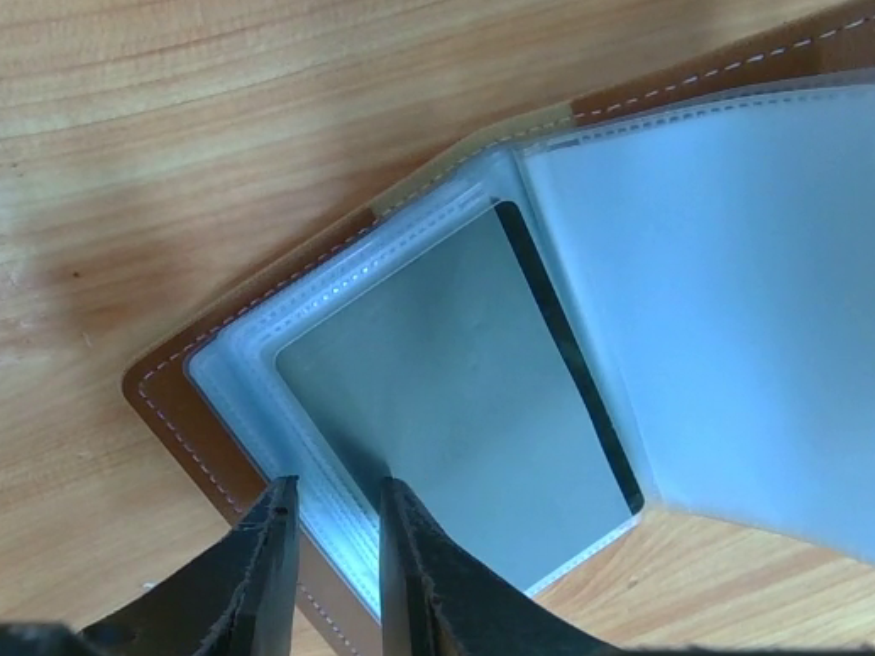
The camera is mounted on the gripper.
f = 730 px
How much farther forward along the approach axis is the grey credit card near [437, 374] than the fingertips?
0.015 meters.

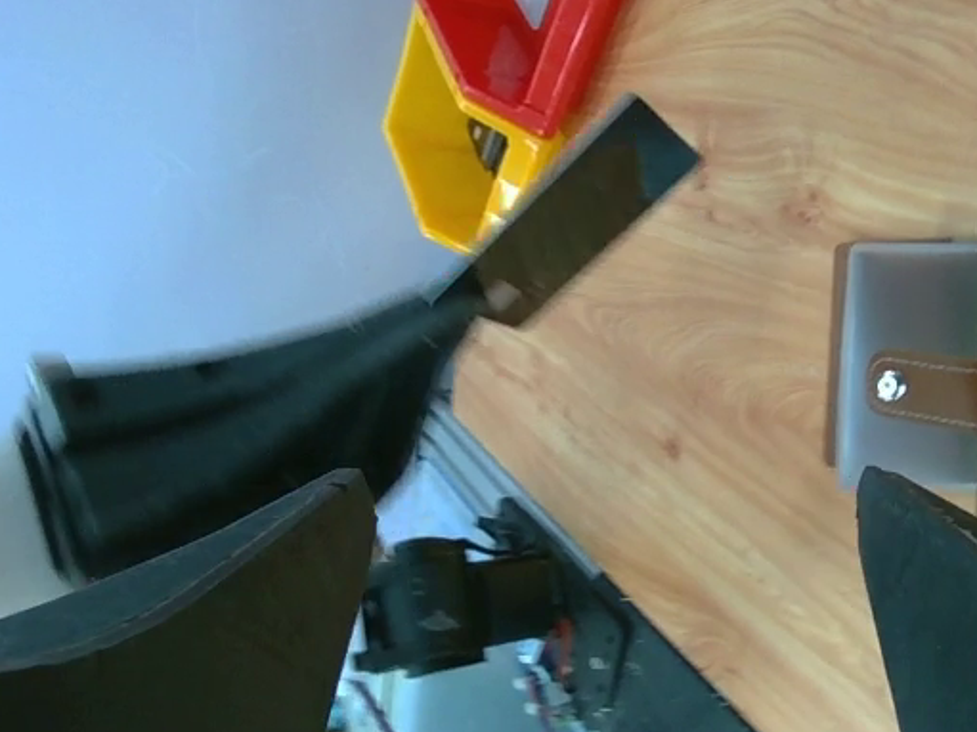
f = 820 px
How much farther forward along the approach axis is the grey credit card near [618, 169] than the fingertips?
0.128 meters.

